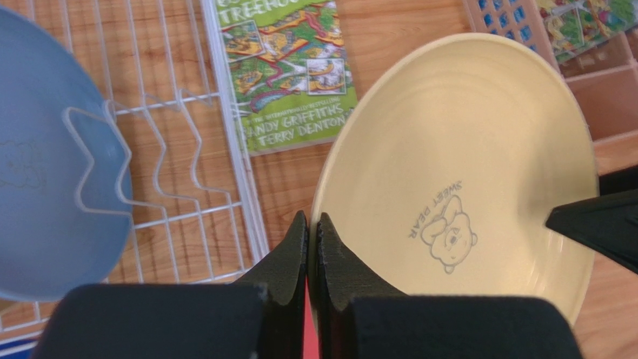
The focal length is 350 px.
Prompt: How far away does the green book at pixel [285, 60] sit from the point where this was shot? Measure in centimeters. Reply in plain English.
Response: Around 35.4 centimetres.

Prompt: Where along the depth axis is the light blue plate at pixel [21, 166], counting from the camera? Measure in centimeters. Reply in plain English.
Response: Its depth is about 23.6 centimetres.

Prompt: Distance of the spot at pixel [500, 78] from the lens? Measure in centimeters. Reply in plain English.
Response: It's roughly 18.2 centimetres from the lens.

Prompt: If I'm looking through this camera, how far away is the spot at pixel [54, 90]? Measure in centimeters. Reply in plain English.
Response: The depth is 27.2 centimetres.

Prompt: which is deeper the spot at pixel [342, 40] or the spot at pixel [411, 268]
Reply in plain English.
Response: The spot at pixel [342, 40], by depth.

